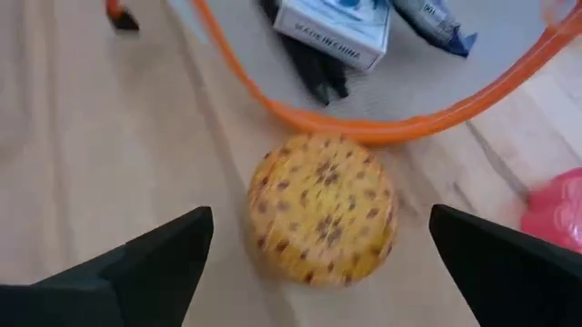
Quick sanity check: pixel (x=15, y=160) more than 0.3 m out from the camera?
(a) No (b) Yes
a
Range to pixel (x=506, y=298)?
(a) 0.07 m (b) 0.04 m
a
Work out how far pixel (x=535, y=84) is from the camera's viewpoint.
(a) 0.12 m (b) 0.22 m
b
